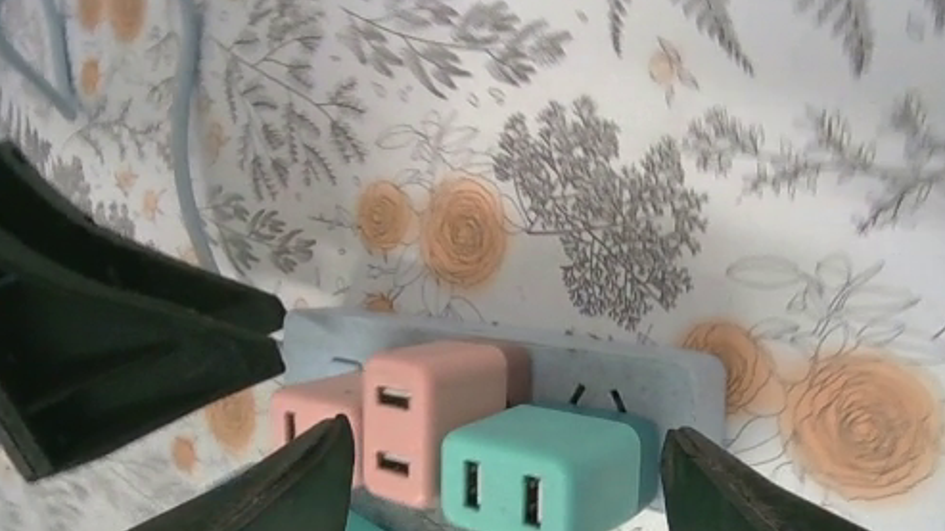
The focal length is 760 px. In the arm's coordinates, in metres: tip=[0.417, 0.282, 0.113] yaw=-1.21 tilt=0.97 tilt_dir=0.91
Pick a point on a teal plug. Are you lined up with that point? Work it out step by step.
Teal plug: at (549, 474)
Spot straight below the gripper: (662, 399)
Offset right in the image ~ -0.006 m
Offset up in the image ~ -0.013 m
Image right, in the arm's axes = (cos(yaw), sin(yaw)) = (cos(-1.21), sin(-1.21)) = (0.353, -0.936)
Image up, in the arm's axes = (-sin(yaw), cos(yaw)) = (0.936, 0.353)
Move = offset right * image right + offset up * image up = -0.006 * (0.353, -0.936) + (-0.013) * (0.936, 0.353) = (-0.014, 0.001) m
New position = tip + move = (0.417, 0.282) + (-0.014, 0.001) = (0.403, 0.283) m
Length of the move = sqrt((-0.014)**2 + 0.001**2) = 0.014 m
Lined up (within 0.02 m)? 0.014 < 0.02, so yes
